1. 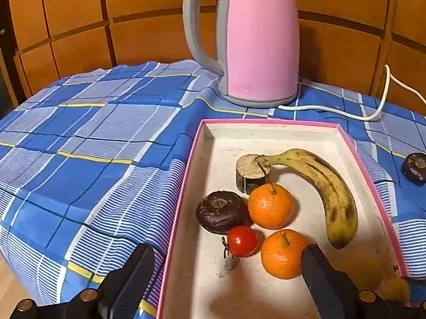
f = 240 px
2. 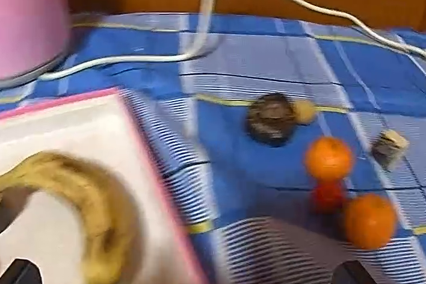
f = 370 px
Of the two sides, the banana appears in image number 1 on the right.
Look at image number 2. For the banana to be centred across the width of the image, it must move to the right.
